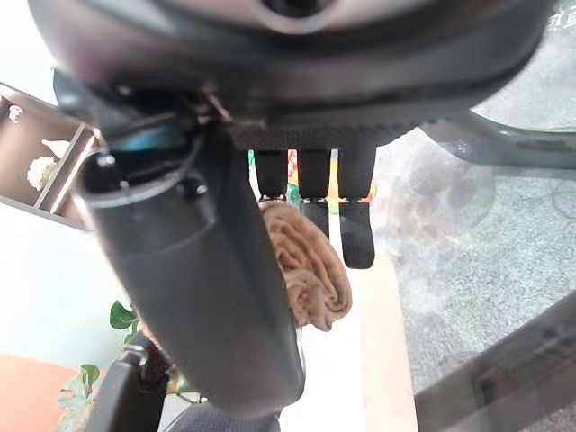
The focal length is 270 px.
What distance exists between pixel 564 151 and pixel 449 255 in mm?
292

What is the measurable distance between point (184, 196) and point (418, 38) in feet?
0.15

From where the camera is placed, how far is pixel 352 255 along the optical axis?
139 mm

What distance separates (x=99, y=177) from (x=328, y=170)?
10.7 centimetres

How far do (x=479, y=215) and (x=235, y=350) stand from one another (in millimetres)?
738

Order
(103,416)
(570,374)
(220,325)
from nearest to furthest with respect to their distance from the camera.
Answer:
(220,325), (103,416), (570,374)

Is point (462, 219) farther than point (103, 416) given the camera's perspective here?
Yes

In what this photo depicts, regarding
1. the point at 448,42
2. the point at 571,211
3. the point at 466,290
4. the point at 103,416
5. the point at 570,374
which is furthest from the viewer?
the point at 466,290

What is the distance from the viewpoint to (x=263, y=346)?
0.07 meters

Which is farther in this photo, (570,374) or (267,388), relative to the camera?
(570,374)

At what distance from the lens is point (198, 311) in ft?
0.21

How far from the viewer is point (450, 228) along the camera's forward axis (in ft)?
2.27

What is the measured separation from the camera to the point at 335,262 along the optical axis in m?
0.12

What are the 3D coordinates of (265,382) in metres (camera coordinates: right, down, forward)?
(-0.007, 0.047, 0.082)

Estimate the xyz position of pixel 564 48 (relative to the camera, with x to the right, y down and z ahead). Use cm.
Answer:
(63.9, -40.6, 60.6)

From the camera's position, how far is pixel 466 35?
40mm

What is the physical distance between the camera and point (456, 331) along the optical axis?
0.57 metres

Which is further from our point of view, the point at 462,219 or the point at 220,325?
the point at 462,219

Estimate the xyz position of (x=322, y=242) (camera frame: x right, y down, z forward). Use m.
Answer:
(0.015, 0.007, 0.113)

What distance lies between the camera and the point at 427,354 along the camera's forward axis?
614 millimetres

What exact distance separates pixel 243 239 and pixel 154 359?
0.09 meters

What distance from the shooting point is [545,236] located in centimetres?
50.5

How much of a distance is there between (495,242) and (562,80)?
0.39 m
